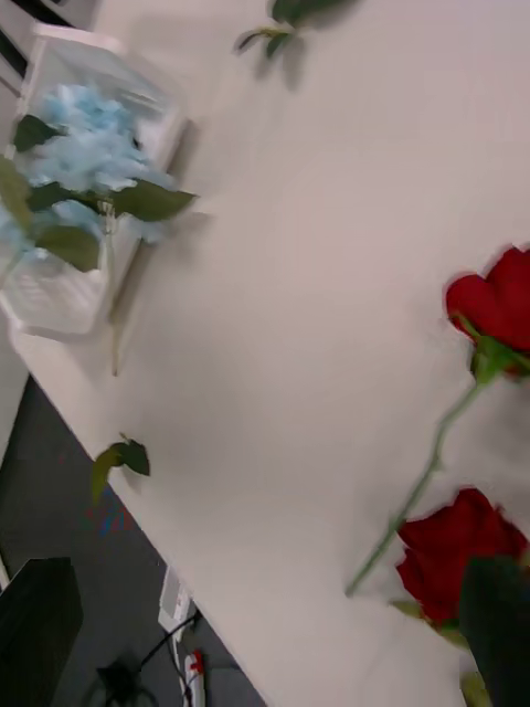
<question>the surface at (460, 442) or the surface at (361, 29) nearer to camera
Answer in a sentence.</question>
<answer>It looks like the surface at (460, 442) is nearer.</answer>
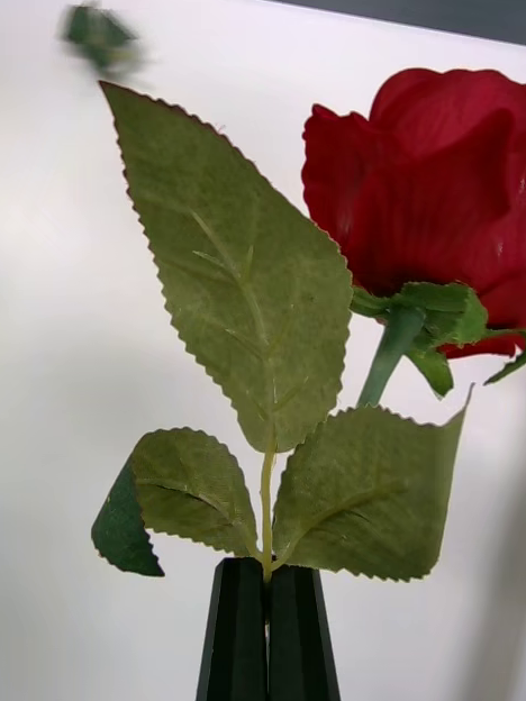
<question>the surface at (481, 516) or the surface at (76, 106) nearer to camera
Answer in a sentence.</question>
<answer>It looks like the surface at (481, 516) is nearer.</answer>
